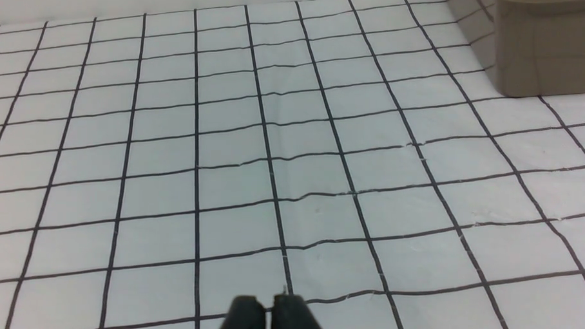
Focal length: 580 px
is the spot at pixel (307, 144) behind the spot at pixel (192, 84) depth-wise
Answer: No.
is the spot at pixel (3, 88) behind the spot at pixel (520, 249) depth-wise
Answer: Yes.
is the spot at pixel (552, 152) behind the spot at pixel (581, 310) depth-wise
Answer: Yes.
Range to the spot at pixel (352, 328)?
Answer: 33.4 cm.
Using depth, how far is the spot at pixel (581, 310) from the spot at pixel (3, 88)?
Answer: 53.0 cm.
